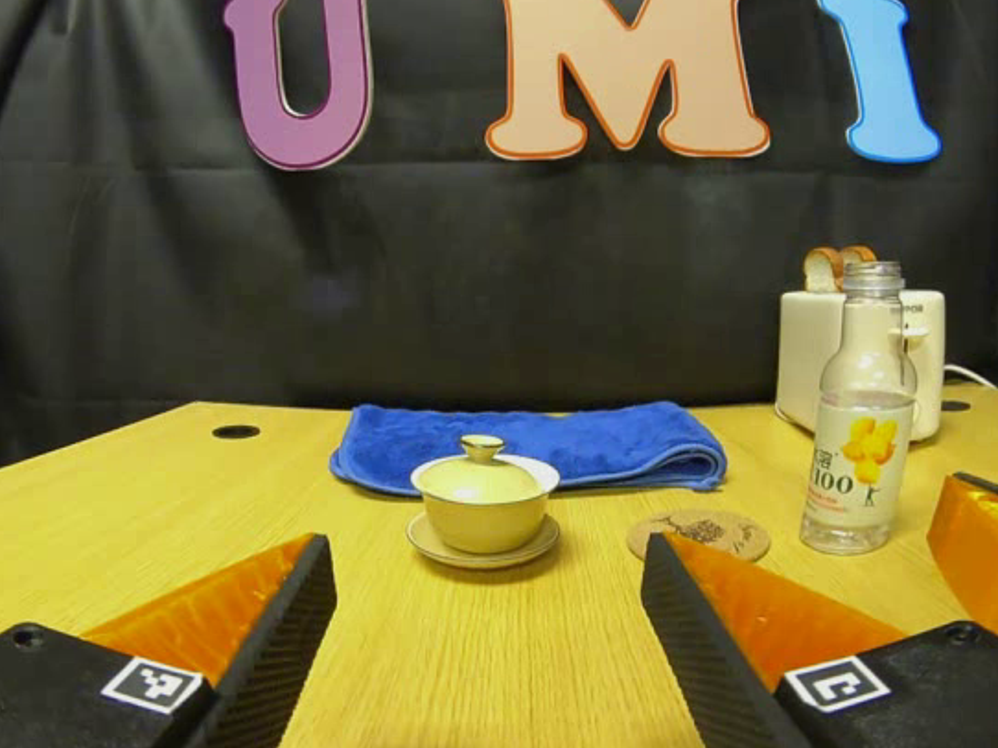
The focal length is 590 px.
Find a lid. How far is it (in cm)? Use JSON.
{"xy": [485, 479], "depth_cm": 29.8}
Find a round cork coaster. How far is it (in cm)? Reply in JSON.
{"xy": [722, 531], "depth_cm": 31.7}
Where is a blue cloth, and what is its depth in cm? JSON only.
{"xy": [615, 448], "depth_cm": 44.4}
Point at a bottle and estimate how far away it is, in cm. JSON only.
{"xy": [870, 369], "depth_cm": 27.9}
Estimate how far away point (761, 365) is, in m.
0.661
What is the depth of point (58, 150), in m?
0.625
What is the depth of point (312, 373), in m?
0.692
